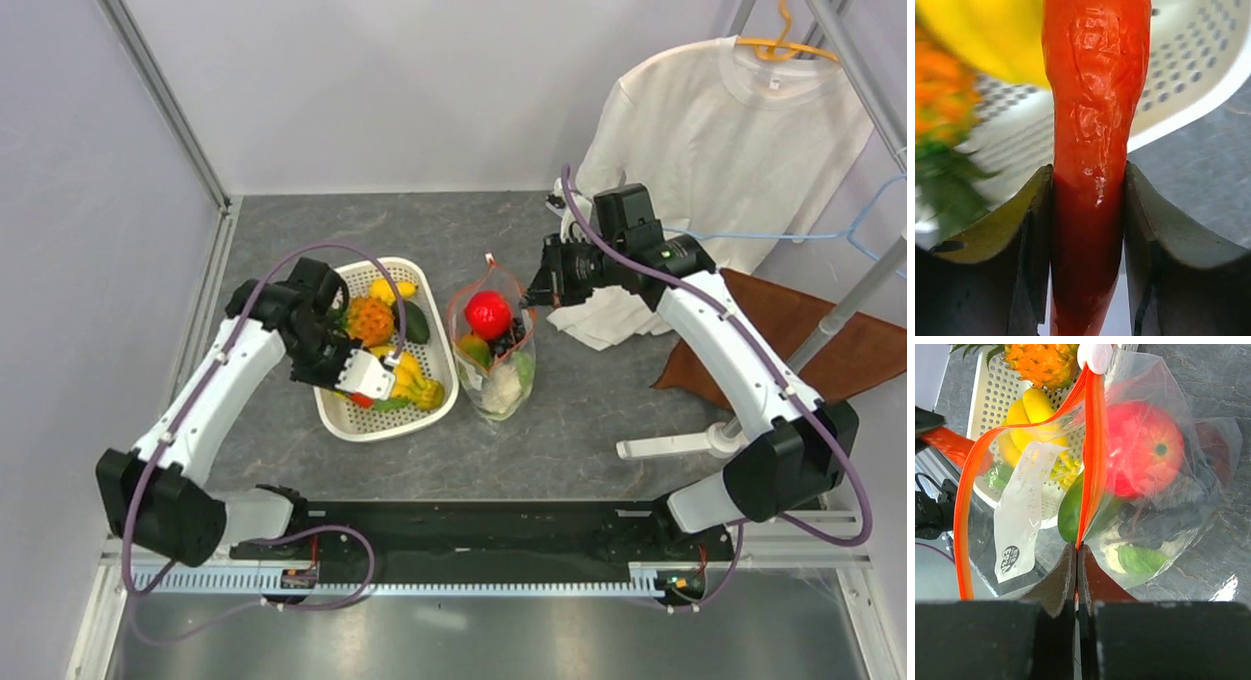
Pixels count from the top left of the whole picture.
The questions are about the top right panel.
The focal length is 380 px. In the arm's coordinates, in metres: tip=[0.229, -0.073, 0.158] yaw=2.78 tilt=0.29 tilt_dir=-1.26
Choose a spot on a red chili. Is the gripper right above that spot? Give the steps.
Red chili: pixel (1096, 35)
Going straight down, the gripper lands at: (1088, 170)
Gap right in the image ≈ 0.002 m
Gap up in the image ≈ 0.056 m
Image right, in the arm's axes = (cos(yaw), sin(yaw)) = (cos(2.78), sin(2.78)) = (-0.935, 0.354)
Image up, in the arm's axes = (-sin(yaw), cos(yaw)) = (-0.354, -0.935)
Move = gap right × image right + gap up × image up = 0.002 × (-0.935, 0.354) + 0.056 × (-0.354, -0.935) = (-0.022, -0.052) m
Target = tip + move = (0.229, -0.073) + (-0.022, -0.052) = (0.207, -0.125) m
Distance to move = √((-0.022)² + (-0.052)²) = 0.056 m
Lined up (within 0.02 m)? 0.056 ≥ 0.02, so no
